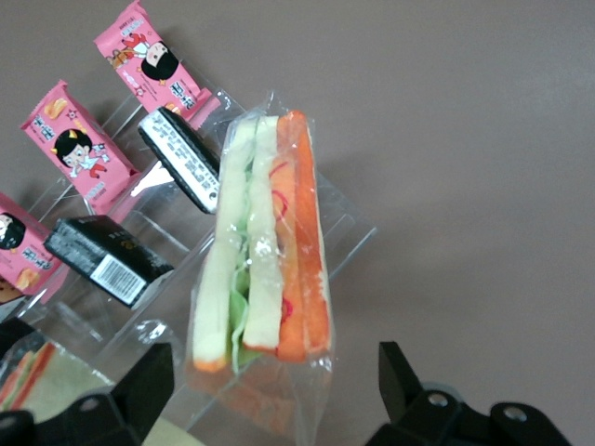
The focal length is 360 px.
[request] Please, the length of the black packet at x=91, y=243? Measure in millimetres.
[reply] 78 mm.
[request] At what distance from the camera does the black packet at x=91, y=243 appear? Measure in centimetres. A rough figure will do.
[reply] 24 cm.
